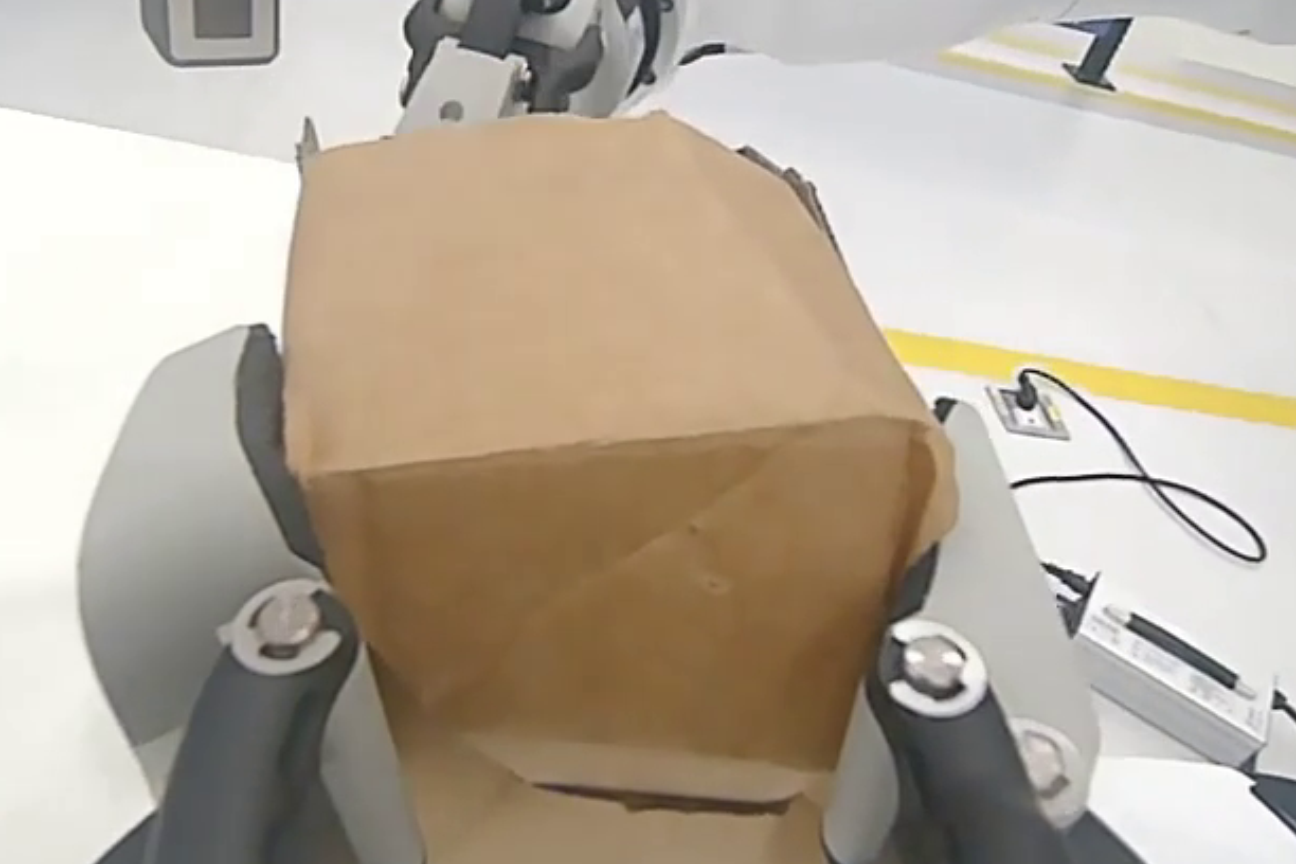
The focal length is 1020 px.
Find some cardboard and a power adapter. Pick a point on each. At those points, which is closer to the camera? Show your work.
Cardboard: at (623, 471), depth: about 9.8 cm
Power adapter: at (1131, 657), depth: about 122.1 cm
Comparison: 9.8 < 122.1
Answer: cardboard
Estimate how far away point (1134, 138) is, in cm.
279.9
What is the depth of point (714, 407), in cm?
10.0
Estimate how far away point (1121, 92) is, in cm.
307.9
